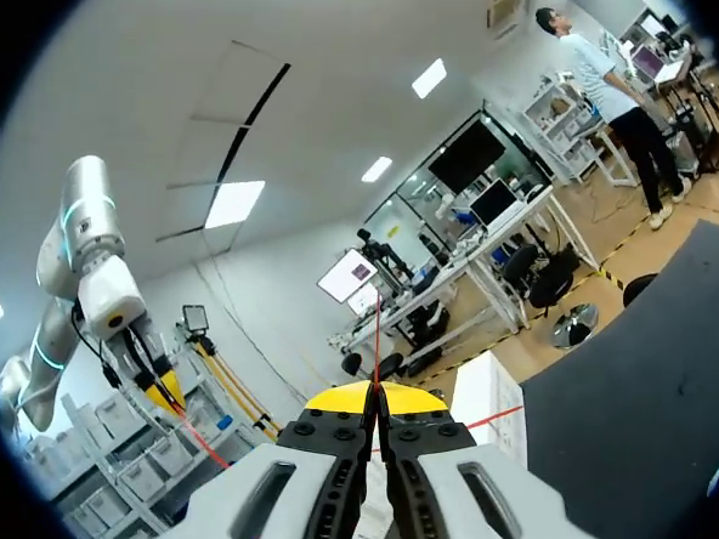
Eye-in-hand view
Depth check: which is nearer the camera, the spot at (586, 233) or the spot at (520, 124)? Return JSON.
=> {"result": "spot at (586, 233)"}
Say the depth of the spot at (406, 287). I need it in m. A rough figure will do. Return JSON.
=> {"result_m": 2.2}
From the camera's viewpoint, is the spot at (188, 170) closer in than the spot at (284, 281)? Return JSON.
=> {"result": true}
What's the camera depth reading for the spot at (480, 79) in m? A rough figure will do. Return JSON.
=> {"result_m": 3.2}
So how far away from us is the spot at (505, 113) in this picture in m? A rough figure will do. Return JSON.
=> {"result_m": 3.4}
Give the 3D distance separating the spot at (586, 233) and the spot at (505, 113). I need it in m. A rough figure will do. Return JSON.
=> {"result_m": 2.9}
